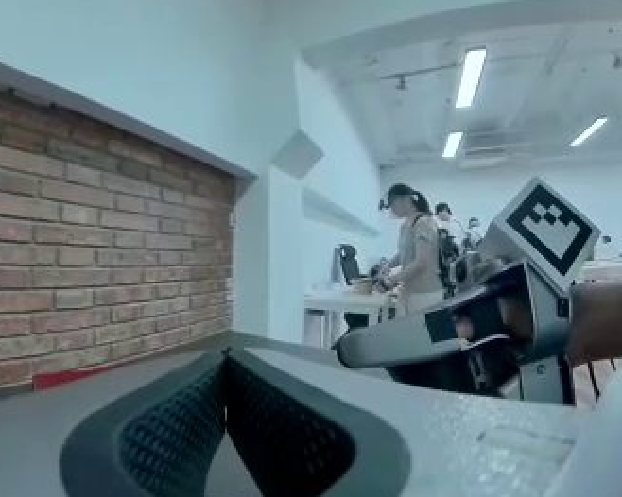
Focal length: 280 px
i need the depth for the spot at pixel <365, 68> Somewhere near 114.7 inches.
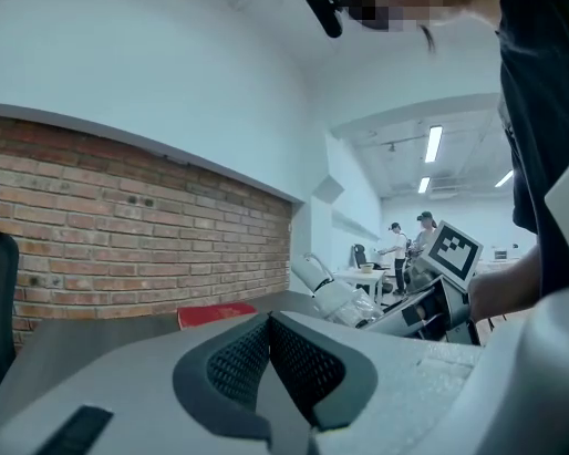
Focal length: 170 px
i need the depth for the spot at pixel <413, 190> Somewhere near 175.0 inches.
